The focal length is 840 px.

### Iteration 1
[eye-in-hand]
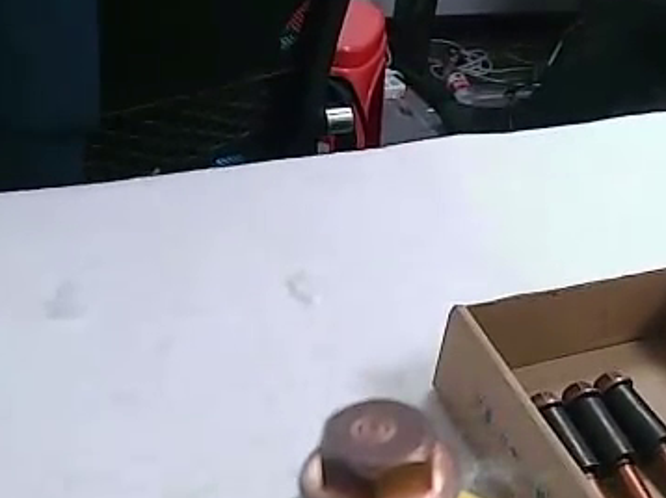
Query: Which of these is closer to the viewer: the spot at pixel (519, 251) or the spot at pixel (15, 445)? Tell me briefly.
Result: Should be the spot at pixel (15, 445).
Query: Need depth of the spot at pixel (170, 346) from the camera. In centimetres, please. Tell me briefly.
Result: Somewhere near 40.0 centimetres.

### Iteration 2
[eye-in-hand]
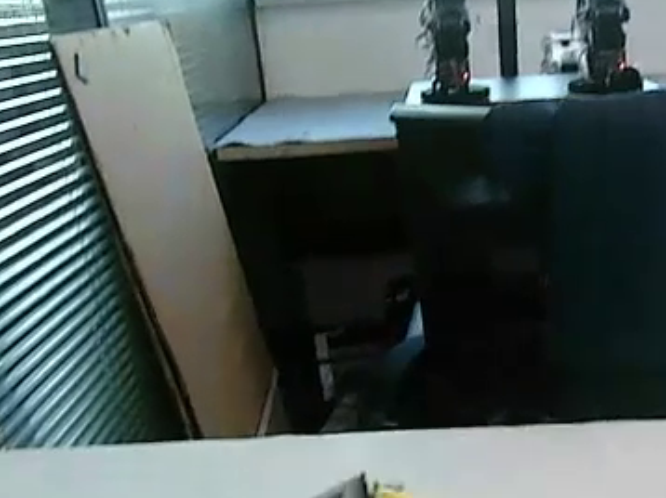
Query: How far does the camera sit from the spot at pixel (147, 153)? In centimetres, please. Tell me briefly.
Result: Maybe 167.6 centimetres.
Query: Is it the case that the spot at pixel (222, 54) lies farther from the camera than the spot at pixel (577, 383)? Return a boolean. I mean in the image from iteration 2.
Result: true
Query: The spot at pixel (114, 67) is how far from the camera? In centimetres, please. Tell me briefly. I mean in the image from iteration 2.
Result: About 159.1 centimetres.
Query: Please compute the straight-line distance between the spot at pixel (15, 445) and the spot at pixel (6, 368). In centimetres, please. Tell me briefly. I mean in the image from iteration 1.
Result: About 4.6 centimetres apart.
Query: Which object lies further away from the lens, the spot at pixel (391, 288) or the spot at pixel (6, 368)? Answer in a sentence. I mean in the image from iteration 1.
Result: The farther one is the spot at pixel (391, 288).
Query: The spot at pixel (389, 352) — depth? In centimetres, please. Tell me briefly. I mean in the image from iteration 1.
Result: Depth: 40.5 centimetres.
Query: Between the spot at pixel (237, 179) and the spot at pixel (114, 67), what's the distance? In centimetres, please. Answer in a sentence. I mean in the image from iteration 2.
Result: That's roughly 90.1 centimetres.
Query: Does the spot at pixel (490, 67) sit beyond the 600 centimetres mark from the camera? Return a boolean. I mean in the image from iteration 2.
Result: false
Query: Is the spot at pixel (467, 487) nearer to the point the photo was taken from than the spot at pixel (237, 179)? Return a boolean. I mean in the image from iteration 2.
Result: true
